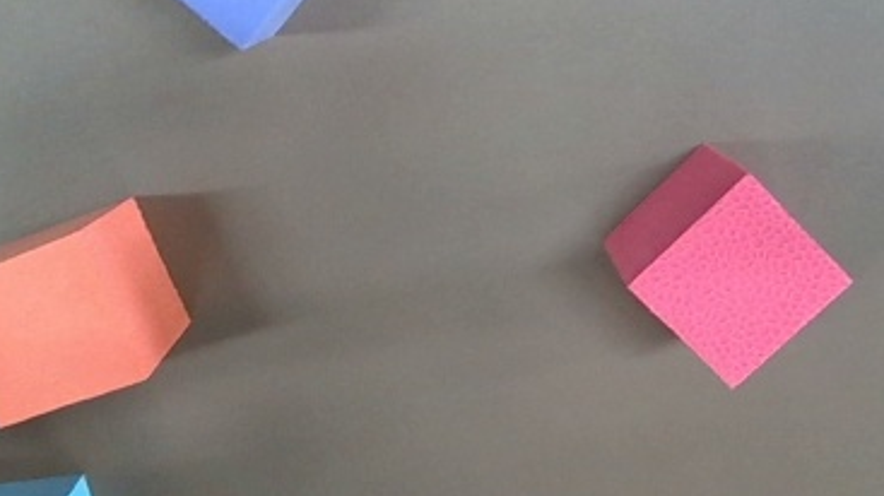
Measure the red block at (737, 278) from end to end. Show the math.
True size ≈ 7.9 cm
Edges: (652, 193), (793, 334)
Size in the image = √((793 − 652)² + (334 − 193)²) = 199 px
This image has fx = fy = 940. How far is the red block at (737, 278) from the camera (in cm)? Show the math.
Distance from the camera = focal length × true size ÷ size in the image = 940 × 7.9 ÷ 199 = 37.3 cm
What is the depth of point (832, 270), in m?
0.342
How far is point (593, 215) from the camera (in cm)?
39.7
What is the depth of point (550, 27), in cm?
37.5
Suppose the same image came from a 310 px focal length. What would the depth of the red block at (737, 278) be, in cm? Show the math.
Distance from the camera = focal length × true size ÷ size in the image = 310 × 7.9 ÷ 199 = 12.3 cm
